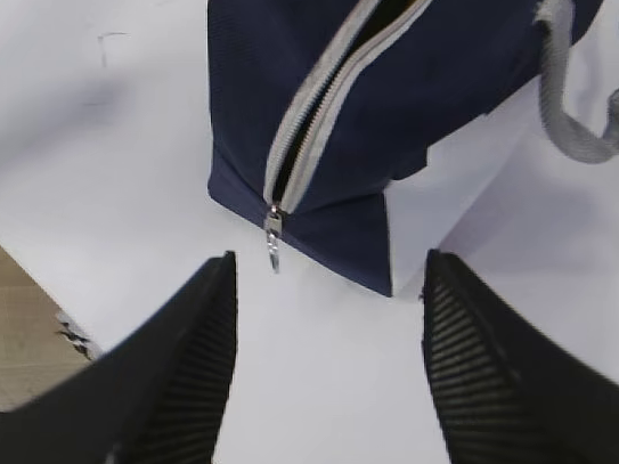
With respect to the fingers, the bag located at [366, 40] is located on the right.
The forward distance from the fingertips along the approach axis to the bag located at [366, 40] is eleven centimetres.
